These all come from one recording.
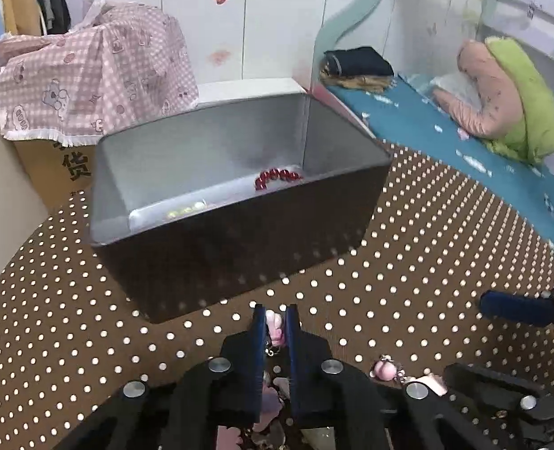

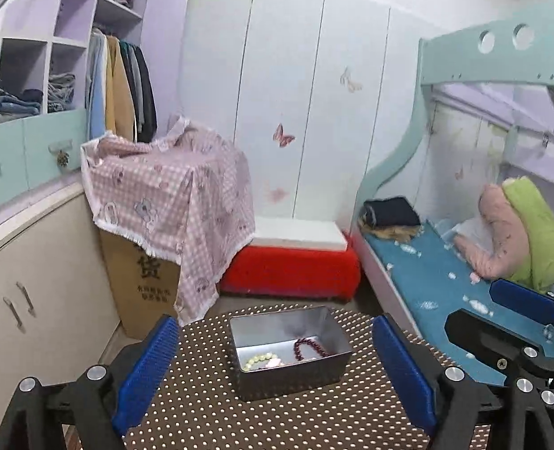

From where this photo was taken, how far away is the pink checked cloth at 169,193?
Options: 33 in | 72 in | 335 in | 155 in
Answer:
33 in
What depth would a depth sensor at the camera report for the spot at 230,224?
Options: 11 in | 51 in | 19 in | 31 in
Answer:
51 in
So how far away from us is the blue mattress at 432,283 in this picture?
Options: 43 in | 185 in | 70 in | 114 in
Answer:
43 in
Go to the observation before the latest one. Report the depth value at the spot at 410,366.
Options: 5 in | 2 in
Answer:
5 in
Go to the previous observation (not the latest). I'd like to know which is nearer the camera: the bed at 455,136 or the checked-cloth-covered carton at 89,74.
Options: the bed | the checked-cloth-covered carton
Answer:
the checked-cloth-covered carton
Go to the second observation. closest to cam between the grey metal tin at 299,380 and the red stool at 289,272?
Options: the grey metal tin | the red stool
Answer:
the grey metal tin
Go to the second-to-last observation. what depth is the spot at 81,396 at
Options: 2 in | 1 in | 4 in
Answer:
4 in
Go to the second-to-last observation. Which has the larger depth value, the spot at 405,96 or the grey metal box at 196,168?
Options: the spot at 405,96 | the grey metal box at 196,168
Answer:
the spot at 405,96
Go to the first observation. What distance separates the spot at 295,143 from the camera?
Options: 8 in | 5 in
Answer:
8 in
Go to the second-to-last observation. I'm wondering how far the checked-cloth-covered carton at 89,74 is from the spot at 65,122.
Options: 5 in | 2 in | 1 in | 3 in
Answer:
5 in
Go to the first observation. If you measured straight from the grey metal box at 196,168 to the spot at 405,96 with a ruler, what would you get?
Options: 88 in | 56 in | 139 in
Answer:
56 in
